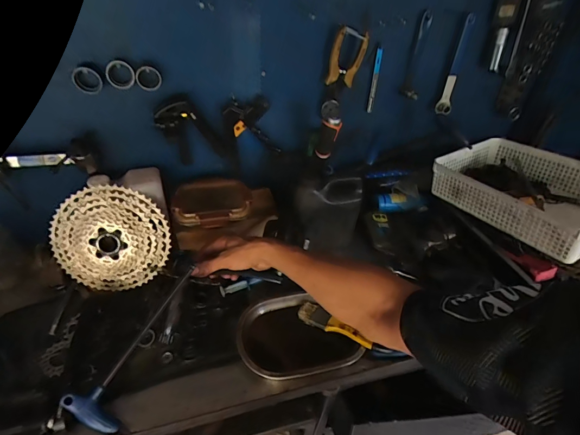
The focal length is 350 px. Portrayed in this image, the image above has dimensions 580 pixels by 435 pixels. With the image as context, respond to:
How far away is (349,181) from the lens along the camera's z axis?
0.660 m

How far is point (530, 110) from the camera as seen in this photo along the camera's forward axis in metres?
0.830

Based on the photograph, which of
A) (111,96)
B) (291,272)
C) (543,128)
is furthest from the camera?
(543,128)

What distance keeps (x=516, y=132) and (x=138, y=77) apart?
858mm

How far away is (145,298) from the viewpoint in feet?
2.113

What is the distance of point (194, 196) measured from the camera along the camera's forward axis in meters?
0.690

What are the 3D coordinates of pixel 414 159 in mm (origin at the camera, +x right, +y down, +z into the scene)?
(323, -150, 908)

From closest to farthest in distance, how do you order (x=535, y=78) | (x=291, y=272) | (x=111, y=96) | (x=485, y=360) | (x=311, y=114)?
(x=485, y=360), (x=291, y=272), (x=111, y=96), (x=311, y=114), (x=535, y=78)

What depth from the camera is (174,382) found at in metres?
0.545

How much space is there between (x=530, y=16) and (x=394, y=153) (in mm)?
366

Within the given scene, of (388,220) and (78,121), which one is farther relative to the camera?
(388,220)

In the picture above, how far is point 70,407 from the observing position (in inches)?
18.40

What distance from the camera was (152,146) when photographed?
2.169 ft

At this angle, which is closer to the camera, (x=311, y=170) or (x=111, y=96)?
(x=111, y=96)

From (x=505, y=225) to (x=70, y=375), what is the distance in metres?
0.806

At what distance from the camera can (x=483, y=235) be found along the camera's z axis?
714 mm

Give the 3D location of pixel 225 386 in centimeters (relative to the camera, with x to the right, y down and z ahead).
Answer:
(-9.9, 26.2, 54.0)

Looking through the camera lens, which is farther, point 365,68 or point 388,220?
point 388,220

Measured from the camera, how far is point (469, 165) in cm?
86.1

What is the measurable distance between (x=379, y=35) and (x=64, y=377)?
2.668 feet

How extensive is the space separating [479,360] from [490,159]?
762mm

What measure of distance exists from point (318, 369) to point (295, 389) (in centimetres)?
4.5

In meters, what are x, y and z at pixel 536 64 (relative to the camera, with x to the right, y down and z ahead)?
(0.537, -0.332, 0.760)
